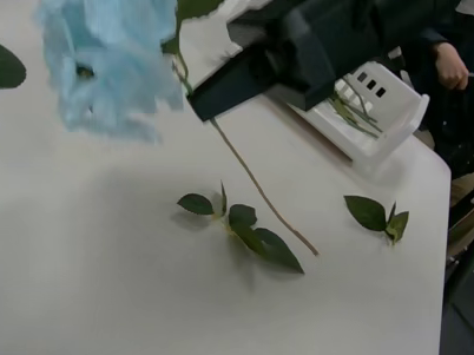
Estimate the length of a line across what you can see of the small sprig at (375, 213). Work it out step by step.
Actual span ≈ 10.1 cm
Edges: (347, 196), (404, 230)
Span in pixels = sqrt((404 - 347)^2 + (230 - 196)^2) = 66 px
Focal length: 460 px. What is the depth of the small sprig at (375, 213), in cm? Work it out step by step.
Distance = focal length * actual span / span in pixels = 460 * 10.1 / 66 = 70.4 cm
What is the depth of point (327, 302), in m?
0.507
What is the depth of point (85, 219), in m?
0.413
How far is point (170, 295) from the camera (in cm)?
40.4
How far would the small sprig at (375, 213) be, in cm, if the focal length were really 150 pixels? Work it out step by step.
Distance = focal length * actual span / span in pixels = 150 * 10.1 / 66 = 23.0 cm
